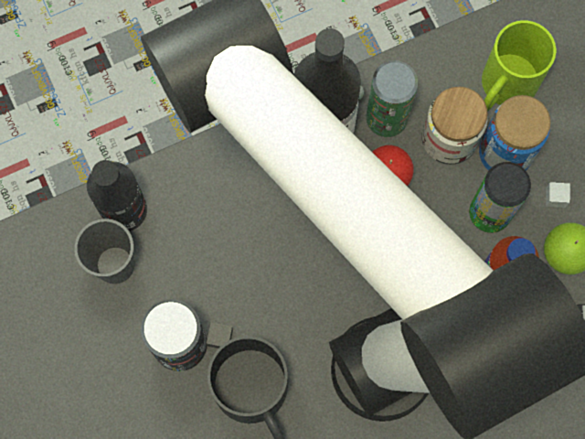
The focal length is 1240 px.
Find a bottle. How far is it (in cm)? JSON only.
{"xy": [117, 194], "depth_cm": 140.0}
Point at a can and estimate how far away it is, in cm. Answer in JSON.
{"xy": [174, 335], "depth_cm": 137.1}
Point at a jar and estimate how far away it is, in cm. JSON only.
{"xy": [515, 133], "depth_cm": 142.5}
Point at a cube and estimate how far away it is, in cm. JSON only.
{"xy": [218, 335], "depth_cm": 146.8}
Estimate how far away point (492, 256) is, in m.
1.42
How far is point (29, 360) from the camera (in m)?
1.49
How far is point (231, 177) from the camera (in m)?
1.54
